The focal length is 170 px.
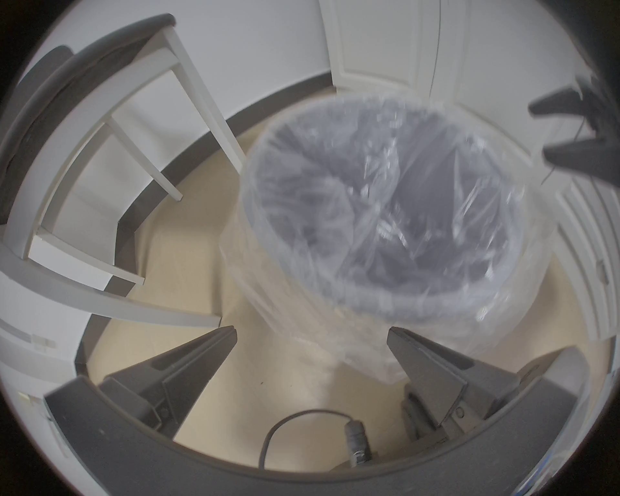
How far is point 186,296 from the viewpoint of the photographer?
1.178 ft

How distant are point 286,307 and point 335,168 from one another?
0.840 ft

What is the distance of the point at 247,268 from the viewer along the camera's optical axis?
0.359 meters

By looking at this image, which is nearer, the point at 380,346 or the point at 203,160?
the point at 380,346

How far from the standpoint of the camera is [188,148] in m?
0.511

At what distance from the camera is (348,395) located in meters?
0.225

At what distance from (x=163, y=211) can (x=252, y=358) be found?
2.117 feet

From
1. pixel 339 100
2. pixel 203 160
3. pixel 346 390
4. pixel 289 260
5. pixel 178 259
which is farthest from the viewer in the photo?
pixel 203 160

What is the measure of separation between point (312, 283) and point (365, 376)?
27.4cm

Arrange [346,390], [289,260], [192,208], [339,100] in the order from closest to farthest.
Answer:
[289,260] < [339,100] < [346,390] < [192,208]

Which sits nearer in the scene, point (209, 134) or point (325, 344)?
point (325, 344)

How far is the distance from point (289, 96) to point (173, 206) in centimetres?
71.8

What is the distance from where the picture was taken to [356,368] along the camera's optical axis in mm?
244

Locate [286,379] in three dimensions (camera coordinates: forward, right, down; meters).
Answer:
(0.254, -0.042, 0.240)

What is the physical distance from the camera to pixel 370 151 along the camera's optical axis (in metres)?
0.189

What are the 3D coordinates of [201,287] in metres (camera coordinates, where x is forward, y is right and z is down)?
(0.361, -0.267, 0.097)

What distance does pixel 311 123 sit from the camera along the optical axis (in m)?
0.164

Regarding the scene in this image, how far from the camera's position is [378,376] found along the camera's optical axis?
23.0cm

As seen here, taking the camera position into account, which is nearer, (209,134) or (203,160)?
(209,134)

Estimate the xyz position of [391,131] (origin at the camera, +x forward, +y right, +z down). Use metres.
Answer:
(0.163, 0.100, -0.143)

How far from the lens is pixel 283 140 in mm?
152

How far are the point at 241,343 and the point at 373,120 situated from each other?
0.431 m

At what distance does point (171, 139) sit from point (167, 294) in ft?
1.851
